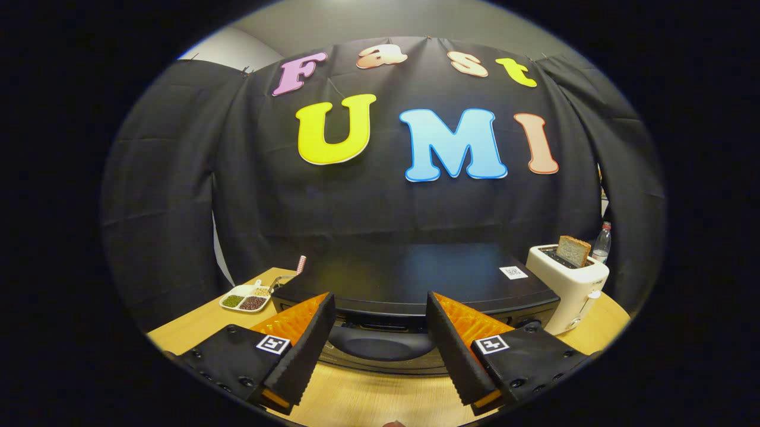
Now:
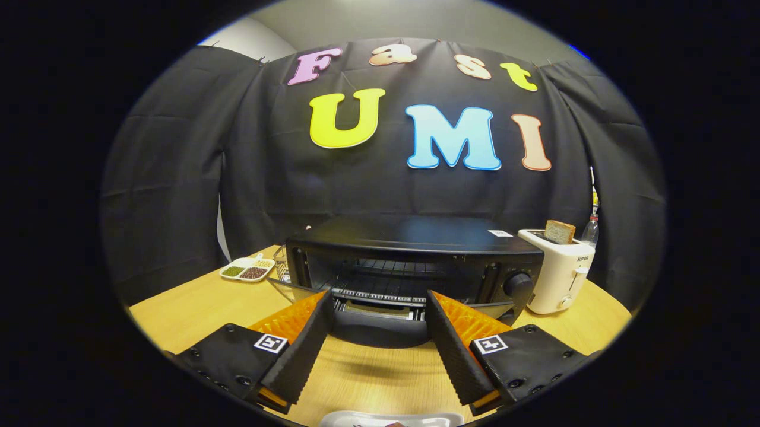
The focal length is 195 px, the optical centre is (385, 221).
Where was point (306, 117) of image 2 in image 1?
[293, 131]
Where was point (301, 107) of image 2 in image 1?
[287, 119]
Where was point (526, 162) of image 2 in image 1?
[533, 166]
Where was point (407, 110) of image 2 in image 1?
[401, 116]
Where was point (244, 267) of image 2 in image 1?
[243, 295]
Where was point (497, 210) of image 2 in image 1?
[504, 221]
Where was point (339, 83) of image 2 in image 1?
[326, 91]
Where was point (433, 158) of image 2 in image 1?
[434, 169]
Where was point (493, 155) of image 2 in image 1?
[498, 161]
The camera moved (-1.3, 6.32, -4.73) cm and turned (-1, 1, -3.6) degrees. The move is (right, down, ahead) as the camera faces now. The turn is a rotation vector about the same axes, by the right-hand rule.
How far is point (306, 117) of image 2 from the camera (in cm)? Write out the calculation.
In image 1: (293, 131)
Lens distortion: too large to triangulate
Estimated depth ≈ 68.4 cm
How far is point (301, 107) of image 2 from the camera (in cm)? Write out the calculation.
In image 1: (287, 119)
Lens distortion: too large to triangulate
Estimated depth ≈ 68.1 cm
